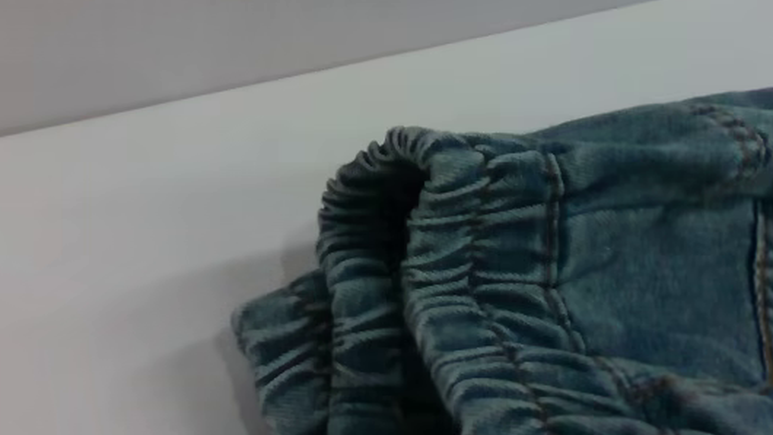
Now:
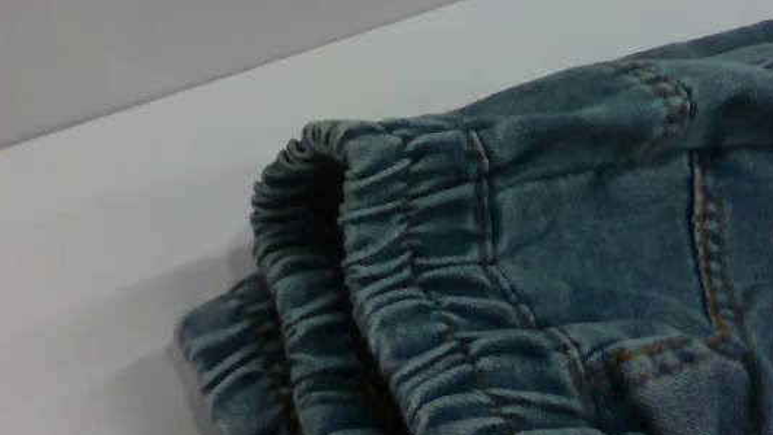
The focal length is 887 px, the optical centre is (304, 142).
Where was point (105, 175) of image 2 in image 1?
[167, 163]
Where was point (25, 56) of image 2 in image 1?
[104, 38]
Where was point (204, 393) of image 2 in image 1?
[258, 387]
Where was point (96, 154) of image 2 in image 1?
[160, 141]
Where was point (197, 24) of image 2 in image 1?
[272, 23]
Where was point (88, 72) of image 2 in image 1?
[160, 60]
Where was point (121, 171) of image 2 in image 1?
[183, 161]
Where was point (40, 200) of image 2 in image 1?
[102, 181]
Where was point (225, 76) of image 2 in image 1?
[290, 78]
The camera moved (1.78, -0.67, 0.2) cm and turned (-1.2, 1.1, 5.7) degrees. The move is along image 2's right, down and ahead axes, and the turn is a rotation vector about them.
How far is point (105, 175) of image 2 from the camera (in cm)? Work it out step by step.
Match in image 1: (167, 163)
Lens distortion: small
With the camera's turn undone = (167, 163) rotated by (1.2, -1.1, -5.7) degrees = (151, 159)
Disparity in x = 151 - 105 = 46 px
Pixels from centre = 151 - 304 = -153 px
Depth = (focal length · move right - pixels from centre · move ahead) / disparity = (887 · 1.78 - (-153) · 0.2) / 46 = (1578.86 - (-30.6)) / 46 = 1609.46 / 46 = 35.0 cm
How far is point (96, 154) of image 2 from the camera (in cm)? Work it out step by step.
Match in image 1: (160, 141)
Lens distortion: small
With the camera's turn undone = (160, 141) rotated by (1.2, -1.1, -5.7) degrees = (142, 138)
Disparity in x = 142 - 96 = 46 px
Pixels from centre = 142 - 304 = -162 px
Depth = (focal length · move right - pixels from centre · move ahead) / disparity = (887 · 1.78 - (-162) · 0.2) / 46 = (1578.86 - (-32.4)) / 46 = 1611.26 / 46 = 35.0 cm
